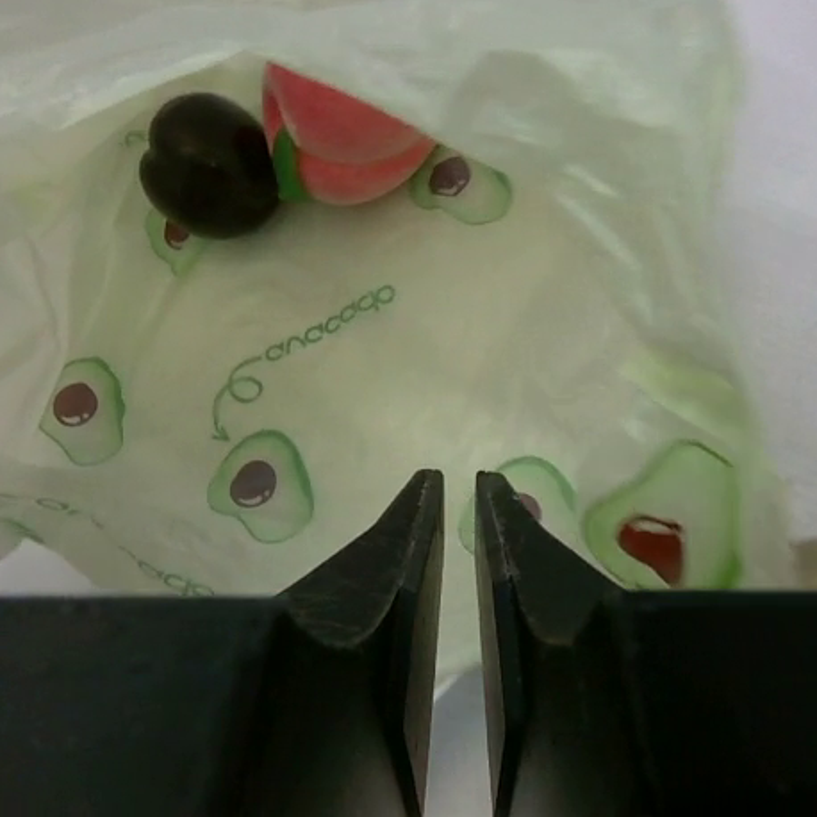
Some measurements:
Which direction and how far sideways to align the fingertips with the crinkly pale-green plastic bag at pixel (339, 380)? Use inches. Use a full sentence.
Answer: To line the gripper up with the crinkly pale-green plastic bag at pixel (339, 380), it needs to move 2.1 in to the left.
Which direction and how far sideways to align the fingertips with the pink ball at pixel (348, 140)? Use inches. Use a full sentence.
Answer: To line the gripper up with the pink ball at pixel (348, 140), it needs to move 1.9 in to the left.
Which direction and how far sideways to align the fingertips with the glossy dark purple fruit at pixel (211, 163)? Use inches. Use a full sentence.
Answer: To line the gripper up with the glossy dark purple fruit at pixel (211, 163), it needs to move 4.5 in to the left.
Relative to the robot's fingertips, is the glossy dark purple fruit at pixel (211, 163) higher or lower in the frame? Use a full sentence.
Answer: The glossy dark purple fruit at pixel (211, 163) is higher in the frame.
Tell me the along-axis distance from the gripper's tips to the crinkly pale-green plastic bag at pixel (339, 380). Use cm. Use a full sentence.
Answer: The gripper's remaining advance to be level with the crinkly pale-green plastic bag at pixel (339, 380) is 12.8 cm.
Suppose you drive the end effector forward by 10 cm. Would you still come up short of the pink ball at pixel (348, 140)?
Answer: yes
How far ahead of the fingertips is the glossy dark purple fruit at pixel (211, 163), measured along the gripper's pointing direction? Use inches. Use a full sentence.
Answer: The along-axis distance from the fingertips to the glossy dark purple fruit at pixel (211, 163) works out to 8.2 in.
